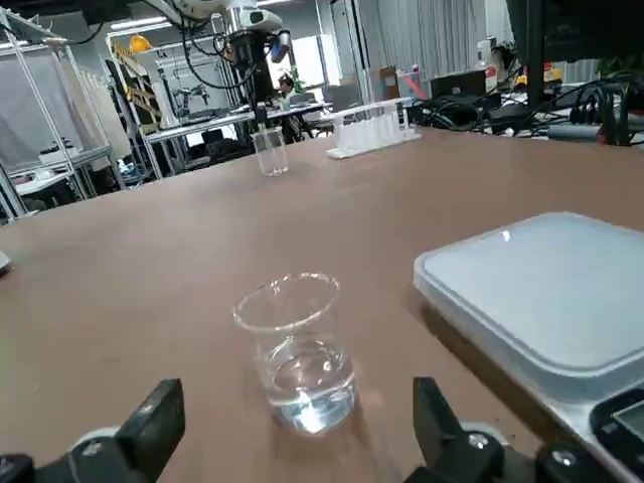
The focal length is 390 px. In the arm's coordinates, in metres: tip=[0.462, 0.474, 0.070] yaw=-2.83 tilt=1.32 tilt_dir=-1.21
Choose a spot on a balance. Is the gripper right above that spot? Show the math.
Balance: at (564, 303)
Going straight down, the gripper lands: below the picture
Gap right in the picture ≈ 0.137 m
Gap up in the picture ≈ 0.059 m
Picture right, in the arm's axes = (cos(yaw), sin(yaw)) = (cos(-2.83), sin(-2.83)) = (-0.952, -0.307)
Picture up, in the arm's axes = (-sin(yaw), cos(yaw)) = (0.307, -0.952)
Move = gap right * picture right + gap up * picture up = 0.137 * (-0.952, -0.307) + 0.059 * (0.307, -0.952) = (-0.112, -0.098) m
Goal = tip + move = (0.462, 0.474) + (-0.112, -0.098) = (0.350, 0.376) m
Length of the move = sqrt((-0.112)^2 + (-0.098)^2) = 0.149 m
Lined up (within 0.02 m)? 0.149 >= 0.02, so no
